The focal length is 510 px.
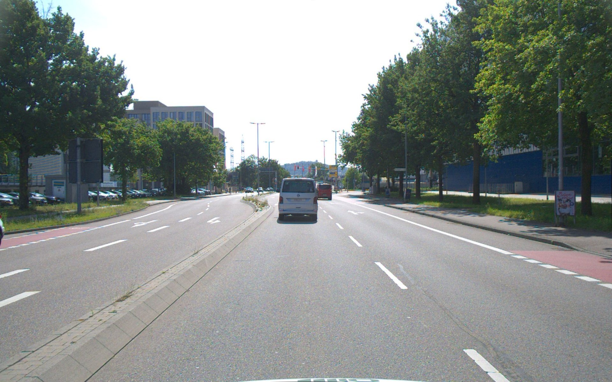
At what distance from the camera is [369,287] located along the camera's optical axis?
26.5 feet

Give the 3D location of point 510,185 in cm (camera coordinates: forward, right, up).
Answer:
(6794, 2629, 26)

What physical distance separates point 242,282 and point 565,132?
25.3 m

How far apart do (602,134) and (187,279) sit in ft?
89.1

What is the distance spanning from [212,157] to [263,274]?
7092cm

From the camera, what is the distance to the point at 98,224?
26.0 meters

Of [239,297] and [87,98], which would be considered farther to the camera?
[87,98]

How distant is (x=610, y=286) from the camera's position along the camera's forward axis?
8291mm

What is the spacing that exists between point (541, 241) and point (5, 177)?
65.0m

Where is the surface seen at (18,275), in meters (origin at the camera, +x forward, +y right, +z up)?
(9.88, -5.62, -1.60)

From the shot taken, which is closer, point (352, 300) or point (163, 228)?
point (352, 300)

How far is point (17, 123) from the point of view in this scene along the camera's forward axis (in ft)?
99.7

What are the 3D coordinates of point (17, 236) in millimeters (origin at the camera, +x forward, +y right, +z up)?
(15949, -9090, -1442)

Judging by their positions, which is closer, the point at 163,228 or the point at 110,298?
the point at 110,298

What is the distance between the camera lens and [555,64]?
786 inches

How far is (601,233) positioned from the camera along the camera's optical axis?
51.6 ft

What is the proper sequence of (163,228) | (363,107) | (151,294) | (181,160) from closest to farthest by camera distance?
(151,294)
(163,228)
(363,107)
(181,160)

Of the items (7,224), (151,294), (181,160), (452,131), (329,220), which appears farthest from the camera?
(181,160)

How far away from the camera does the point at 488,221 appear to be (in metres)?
22.5

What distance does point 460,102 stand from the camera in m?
36.3

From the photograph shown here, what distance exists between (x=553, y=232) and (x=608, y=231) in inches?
61.4

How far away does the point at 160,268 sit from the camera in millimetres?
10034

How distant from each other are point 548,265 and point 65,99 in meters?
31.3
